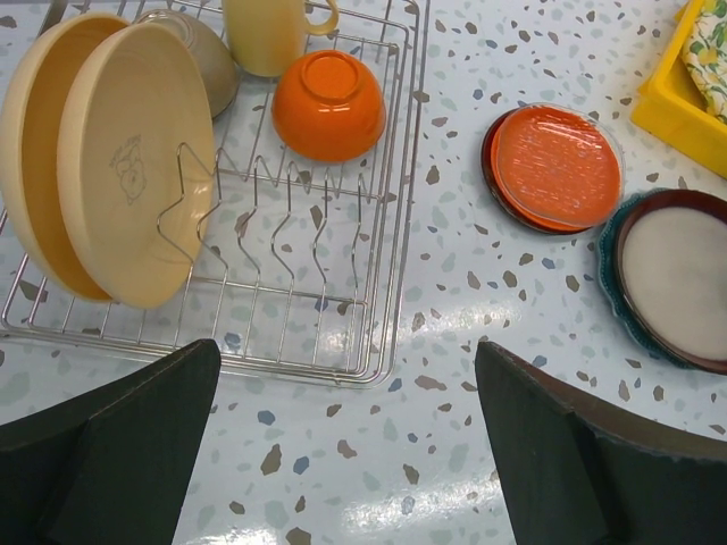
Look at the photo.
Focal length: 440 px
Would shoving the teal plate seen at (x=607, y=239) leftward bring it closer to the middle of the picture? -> Yes
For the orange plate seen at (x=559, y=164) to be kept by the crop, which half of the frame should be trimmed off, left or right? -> Left
